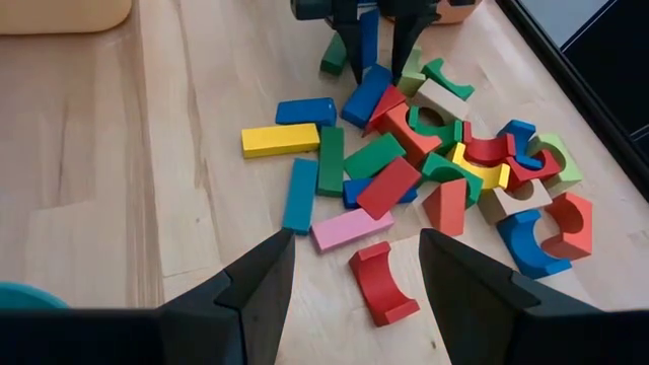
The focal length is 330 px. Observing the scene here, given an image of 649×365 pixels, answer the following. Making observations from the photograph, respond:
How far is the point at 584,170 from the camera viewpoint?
0.400m

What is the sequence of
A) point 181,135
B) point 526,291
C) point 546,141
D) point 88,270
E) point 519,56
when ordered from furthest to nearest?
point 519,56
point 546,141
point 181,135
point 88,270
point 526,291

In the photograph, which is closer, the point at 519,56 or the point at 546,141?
the point at 546,141

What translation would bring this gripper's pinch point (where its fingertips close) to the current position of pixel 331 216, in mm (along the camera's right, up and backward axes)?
(-6, -12, -202)

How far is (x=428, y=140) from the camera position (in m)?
0.337

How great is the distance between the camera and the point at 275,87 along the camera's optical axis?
372mm

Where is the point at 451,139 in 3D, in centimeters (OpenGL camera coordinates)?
(13.3, 4.8, -35.0)

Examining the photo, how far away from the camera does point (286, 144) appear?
12.65 inches

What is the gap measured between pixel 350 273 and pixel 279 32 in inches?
12.11

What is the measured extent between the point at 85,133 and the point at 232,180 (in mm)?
144

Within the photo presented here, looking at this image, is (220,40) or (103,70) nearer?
(103,70)

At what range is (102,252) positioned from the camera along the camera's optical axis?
26.0 centimetres

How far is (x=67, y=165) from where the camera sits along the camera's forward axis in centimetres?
28.7

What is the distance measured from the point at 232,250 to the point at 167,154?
0.114 meters

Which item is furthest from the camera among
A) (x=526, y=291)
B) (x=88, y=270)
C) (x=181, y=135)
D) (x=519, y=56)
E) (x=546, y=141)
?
(x=519, y=56)

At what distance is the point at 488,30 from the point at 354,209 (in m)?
0.387

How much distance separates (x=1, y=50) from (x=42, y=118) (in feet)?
0.326

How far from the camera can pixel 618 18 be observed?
1.286 meters

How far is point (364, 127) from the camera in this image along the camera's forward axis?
35.6 centimetres

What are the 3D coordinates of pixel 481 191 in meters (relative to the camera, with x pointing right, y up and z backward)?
(0.160, -0.007, -0.338)

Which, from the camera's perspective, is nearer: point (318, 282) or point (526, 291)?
point (526, 291)

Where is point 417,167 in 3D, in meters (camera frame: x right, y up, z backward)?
(0.096, 0.017, -0.349)

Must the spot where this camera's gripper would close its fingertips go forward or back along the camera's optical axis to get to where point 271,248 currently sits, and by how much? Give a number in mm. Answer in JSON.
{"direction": "back", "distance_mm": 22}

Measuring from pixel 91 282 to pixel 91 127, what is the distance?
14.9cm

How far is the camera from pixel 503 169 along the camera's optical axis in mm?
337

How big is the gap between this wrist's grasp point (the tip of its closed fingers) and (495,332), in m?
0.051

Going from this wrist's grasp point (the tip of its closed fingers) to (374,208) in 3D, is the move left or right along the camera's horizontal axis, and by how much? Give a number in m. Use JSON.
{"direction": "right", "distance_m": 0.034}
